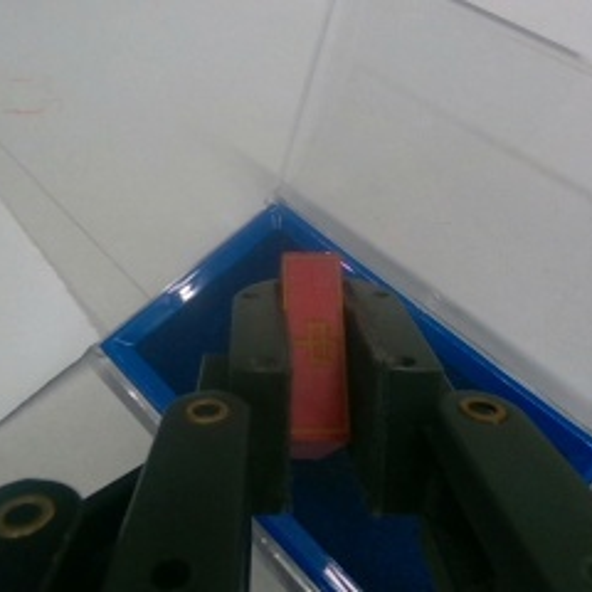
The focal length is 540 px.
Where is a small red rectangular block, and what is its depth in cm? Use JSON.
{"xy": [312, 272], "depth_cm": 10.3}
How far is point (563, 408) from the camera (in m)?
0.171
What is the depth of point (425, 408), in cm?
7.5
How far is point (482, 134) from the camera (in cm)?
23.1
